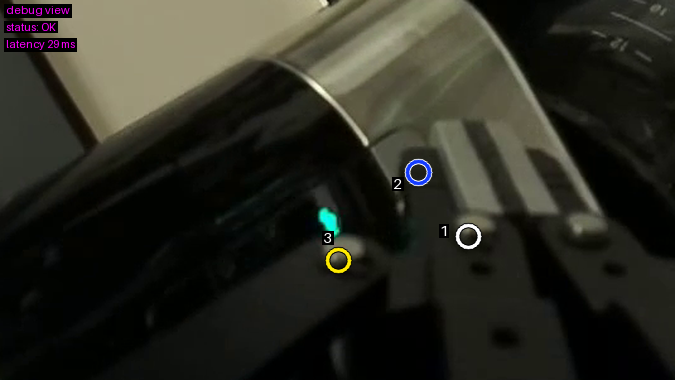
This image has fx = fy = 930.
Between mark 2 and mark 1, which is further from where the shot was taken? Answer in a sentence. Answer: Mark 2 is further away.
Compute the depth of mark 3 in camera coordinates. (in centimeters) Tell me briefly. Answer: Close to 11.9 cm.
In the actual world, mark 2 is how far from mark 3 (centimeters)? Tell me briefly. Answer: Looks like 4.5 cm.
